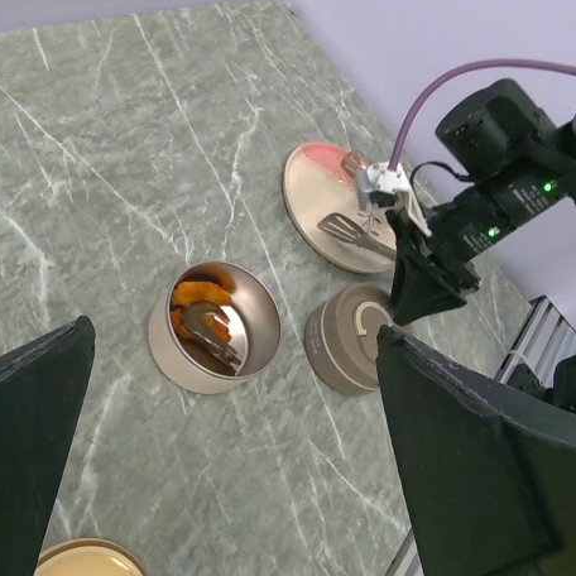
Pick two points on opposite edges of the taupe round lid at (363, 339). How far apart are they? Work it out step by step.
Actual span: about 11.1 cm
Edges: (363, 284), (363, 384)
Span in the image = 384 - 284 = 100 px
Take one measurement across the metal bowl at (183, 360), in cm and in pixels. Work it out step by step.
Actual span: about 12.5 cm
Edges: (167, 375), (260, 282)
Span in the image = sqrt((260 - 167)^2 + (375 - 282)^2) = 132 px
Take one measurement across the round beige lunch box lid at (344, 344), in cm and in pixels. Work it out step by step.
Actual span: about 11.7 cm
Edges: (335, 389), (357, 284)
Span in the image = sqrt((357 - 335)^2 + (389 - 284)^2) = 107 px
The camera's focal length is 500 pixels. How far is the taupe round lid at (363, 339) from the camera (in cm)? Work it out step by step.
Distance = focal length * actual span / span in the image = 500 * 11.1 / 100 = 55.5 cm
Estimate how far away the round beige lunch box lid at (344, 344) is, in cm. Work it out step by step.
Distance = focal length * actual span / span in the image = 500 * 11.7 / 107 = 54.7 cm
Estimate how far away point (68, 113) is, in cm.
54.1
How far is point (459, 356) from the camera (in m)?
0.682
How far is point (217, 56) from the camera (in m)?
0.712
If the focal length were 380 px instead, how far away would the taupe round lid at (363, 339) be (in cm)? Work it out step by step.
Distance = focal length * actual span / span in the image = 380 * 11.1 / 100 = 42.2 cm
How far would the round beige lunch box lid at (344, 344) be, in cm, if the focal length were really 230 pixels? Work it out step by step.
Distance = focal length * actual span / span in the image = 230 * 11.7 / 107 = 25.1 cm
